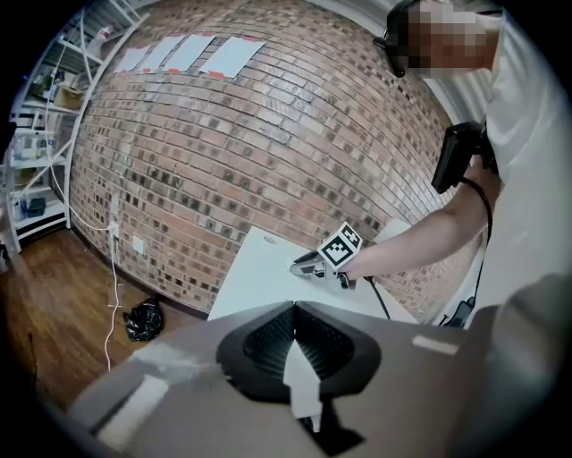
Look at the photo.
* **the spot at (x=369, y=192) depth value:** 0.652m
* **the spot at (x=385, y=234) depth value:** 0.622m
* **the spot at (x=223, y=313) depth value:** 0.172m
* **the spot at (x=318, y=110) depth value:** 0.496m
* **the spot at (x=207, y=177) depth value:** 0.526m
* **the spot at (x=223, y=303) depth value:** 0.188m
